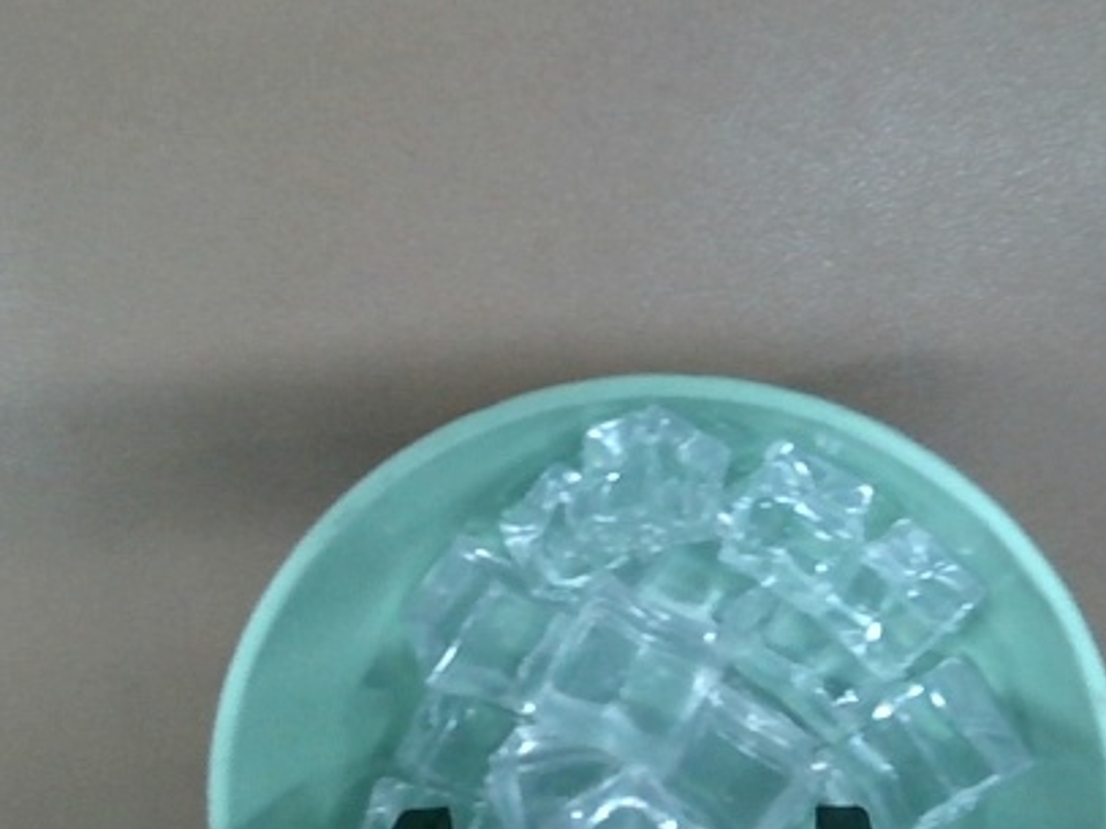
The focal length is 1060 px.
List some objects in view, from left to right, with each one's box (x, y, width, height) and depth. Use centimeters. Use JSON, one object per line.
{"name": "clear ice cube", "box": [394, 690, 125, 112], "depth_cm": 18.0}
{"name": "clear ice cube", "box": [402, 533, 120, 141], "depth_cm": 17.5}
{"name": "clear ice cube", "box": [427, 579, 130, 130], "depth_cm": 17.8}
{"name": "clear ice cube", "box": [497, 465, 125, 125], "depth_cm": 17.3}
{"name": "clear ice cube", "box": [533, 584, 187, 177], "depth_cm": 17.3}
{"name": "clear ice cube", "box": [568, 408, 163, 149], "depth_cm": 16.7}
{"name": "clear ice cube", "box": [617, 541, 136, 81], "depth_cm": 17.3}
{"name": "clear ice cube", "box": [720, 440, 155, 172], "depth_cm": 16.8}
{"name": "clear ice cube", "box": [720, 590, 171, 149], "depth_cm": 17.4}
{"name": "clear ice cube", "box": [821, 519, 163, 158], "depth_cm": 16.8}

